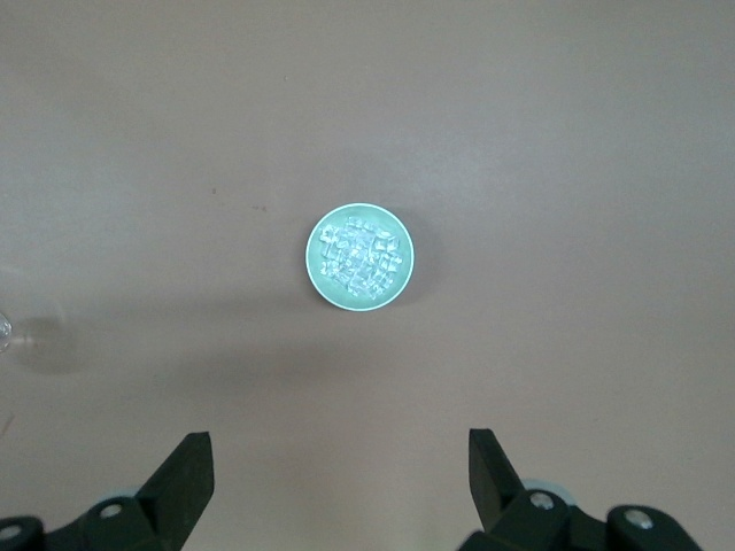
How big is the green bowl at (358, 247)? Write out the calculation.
Actual size ≈ 13.7 cm
Opposite edges: (306, 257), (414, 257)
Size in the image = 414 - 306 = 108 px
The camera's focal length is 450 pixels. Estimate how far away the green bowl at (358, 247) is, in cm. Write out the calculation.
Depth = focal length · actual size / size in the image = 450 · 13.7 / 108 = 57.1 cm
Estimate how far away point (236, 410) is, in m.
0.632
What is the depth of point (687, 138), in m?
0.585
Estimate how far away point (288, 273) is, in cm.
60.8
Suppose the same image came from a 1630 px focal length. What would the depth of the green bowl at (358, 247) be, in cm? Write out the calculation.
Depth = focal length · actual size / size in the image = 1630 · 13.7 / 108 = 206.8 cm
